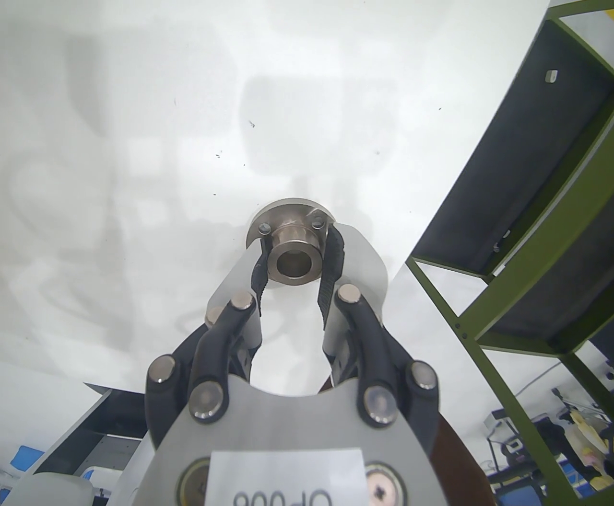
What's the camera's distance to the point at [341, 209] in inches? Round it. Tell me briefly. Roughly 5 inches.
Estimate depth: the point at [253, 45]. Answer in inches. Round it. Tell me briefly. 3 inches, roughly.
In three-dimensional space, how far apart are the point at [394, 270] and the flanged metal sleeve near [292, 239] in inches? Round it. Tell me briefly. Looks like 3 inches.
